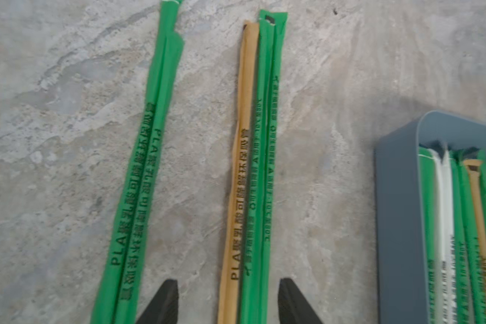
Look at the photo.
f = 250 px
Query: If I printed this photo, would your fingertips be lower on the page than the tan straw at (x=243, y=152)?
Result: Yes
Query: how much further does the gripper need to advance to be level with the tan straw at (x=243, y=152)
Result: About 85 millimeters
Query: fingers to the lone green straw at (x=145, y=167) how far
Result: About 82 millimeters
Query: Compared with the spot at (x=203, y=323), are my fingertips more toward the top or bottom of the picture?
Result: Top
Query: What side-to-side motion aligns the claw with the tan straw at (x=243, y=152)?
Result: 8 millimeters to the right
